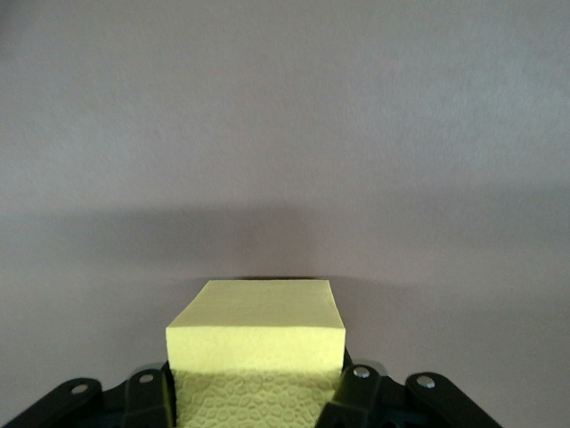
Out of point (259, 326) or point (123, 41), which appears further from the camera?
point (123, 41)

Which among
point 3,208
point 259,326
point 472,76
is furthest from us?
point 3,208

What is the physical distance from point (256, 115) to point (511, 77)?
126 mm

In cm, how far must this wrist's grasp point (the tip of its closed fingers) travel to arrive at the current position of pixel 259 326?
5.8

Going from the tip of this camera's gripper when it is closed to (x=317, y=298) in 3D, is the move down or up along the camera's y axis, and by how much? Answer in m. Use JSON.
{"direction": "up", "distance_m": 0.025}

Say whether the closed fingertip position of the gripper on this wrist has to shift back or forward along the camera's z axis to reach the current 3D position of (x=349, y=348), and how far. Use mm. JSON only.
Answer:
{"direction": "forward", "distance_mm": 25}

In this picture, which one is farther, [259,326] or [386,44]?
[386,44]

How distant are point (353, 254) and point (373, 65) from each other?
9.6cm

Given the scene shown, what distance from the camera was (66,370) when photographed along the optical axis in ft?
0.67

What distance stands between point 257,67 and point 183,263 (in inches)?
4.36

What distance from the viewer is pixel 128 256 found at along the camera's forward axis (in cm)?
19.2

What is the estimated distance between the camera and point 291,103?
0.572 feet

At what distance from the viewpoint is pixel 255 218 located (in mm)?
183

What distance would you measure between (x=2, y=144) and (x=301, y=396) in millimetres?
205

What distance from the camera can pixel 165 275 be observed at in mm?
191

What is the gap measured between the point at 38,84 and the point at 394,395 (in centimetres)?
22.3

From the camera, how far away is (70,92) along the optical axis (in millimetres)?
183

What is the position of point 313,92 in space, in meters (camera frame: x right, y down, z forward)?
(0.013, -0.062, 0.173)

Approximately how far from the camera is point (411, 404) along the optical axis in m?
0.10

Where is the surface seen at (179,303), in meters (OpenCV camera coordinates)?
(-0.060, 0.049, 0.193)

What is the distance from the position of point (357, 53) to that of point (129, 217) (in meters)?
0.15

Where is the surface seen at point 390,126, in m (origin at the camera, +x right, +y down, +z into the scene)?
(0.052, -0.045, 0.172)

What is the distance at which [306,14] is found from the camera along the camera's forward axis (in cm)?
16.9

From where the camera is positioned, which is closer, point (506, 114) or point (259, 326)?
point (259, 326)

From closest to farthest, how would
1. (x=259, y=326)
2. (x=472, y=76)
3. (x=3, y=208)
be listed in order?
(x=259, y=326) → (x=472, y=76) → (x=3, y=208)

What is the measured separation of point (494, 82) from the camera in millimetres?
166

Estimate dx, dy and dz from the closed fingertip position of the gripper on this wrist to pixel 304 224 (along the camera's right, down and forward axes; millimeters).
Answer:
(20, -55, 18)
